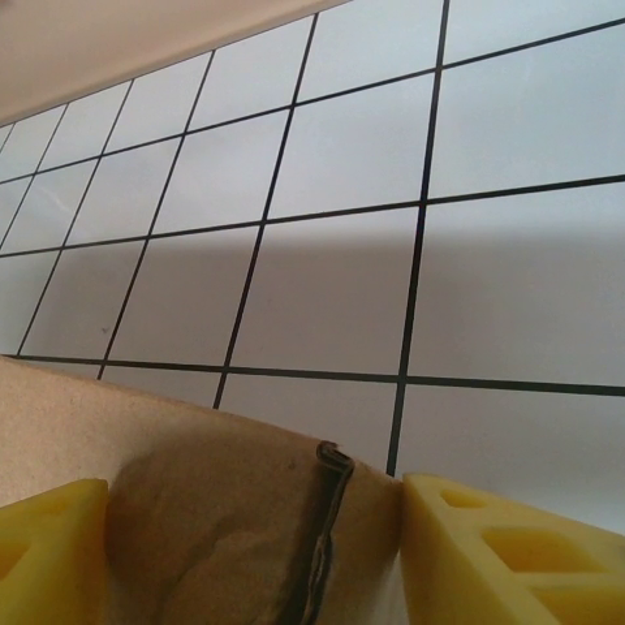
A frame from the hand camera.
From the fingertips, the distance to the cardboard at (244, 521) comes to 0.014 m.
